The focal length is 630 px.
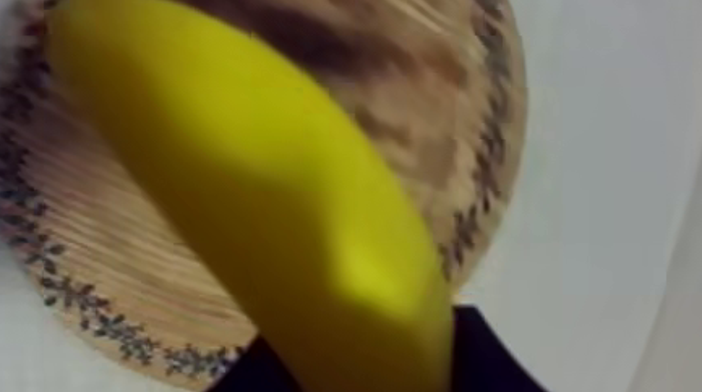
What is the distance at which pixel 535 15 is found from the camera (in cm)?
37.1

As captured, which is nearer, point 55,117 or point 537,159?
point 55,117

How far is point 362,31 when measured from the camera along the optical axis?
1.078ft

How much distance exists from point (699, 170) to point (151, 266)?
429 mm

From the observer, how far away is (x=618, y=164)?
0.432m

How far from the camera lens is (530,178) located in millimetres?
403

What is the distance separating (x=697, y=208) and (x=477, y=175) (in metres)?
0.241

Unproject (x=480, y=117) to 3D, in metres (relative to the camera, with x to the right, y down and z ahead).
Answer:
(0.076, -0.046, 0.364)

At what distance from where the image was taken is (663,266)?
0.487 metres

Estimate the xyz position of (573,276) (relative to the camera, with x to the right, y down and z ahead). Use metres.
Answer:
(0.163, 0.060, 0.444)

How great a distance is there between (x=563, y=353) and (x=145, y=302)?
1.044 feet

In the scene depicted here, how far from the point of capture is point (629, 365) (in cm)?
50.5

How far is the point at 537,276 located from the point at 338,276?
0.365m

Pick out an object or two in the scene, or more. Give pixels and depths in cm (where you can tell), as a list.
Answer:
- banana (276, 204)
- board (469, 60): 35.2 cm

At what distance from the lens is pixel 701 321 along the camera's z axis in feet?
1.538

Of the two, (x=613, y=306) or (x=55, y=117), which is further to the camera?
(x=613, y=306)

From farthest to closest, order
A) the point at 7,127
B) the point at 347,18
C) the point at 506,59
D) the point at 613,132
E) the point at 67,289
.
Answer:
the point at 613,132
the point at 506,59
the point at 347,18
the point at 67,289
the point at 7,127

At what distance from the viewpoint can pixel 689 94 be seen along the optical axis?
446 mm
